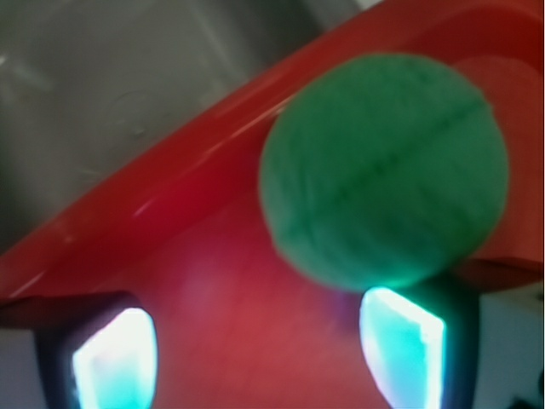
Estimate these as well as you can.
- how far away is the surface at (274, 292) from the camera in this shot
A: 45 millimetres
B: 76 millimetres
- B
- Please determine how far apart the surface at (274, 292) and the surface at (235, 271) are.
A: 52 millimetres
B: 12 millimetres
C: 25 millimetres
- B
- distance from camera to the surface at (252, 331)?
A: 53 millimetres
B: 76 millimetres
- B
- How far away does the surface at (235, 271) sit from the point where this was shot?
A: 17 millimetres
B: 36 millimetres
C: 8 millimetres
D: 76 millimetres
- D
